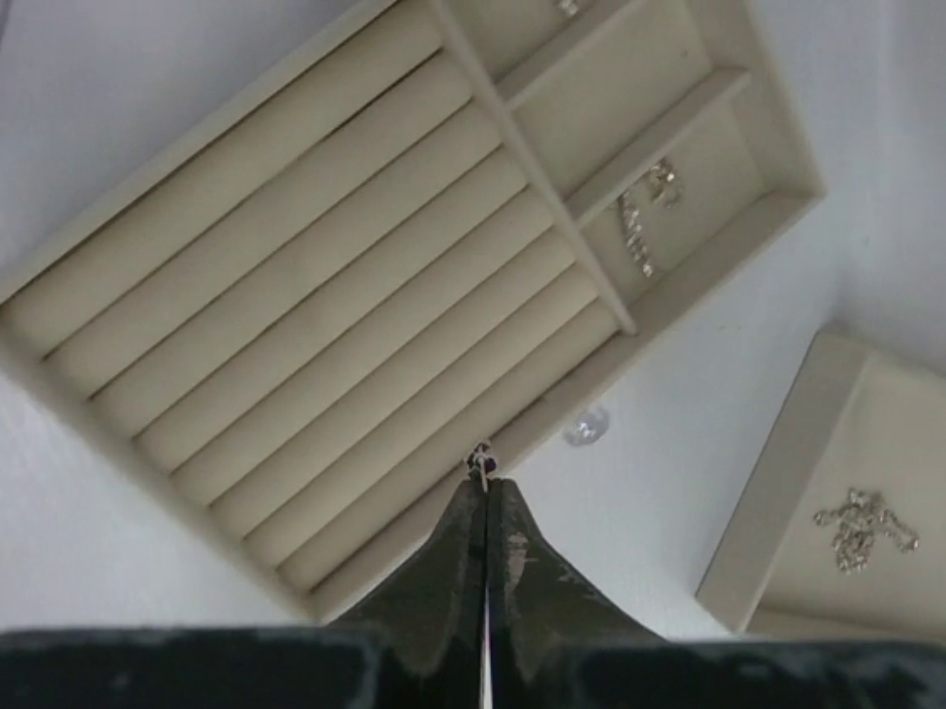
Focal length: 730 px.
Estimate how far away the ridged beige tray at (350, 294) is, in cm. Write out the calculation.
True span ~ 13.3 cm
Edge pixels: (271, 71), (561, 417)
Span in the image = sqrt((561 - 271)**2 + (417 - 71)**2) = 451 px
Distance = focal length * true span / span in the image = 730 * 13.3 / 451 = 21.5 cm
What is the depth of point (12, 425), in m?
0.203
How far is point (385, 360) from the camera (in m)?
0.223
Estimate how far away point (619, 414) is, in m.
0.281
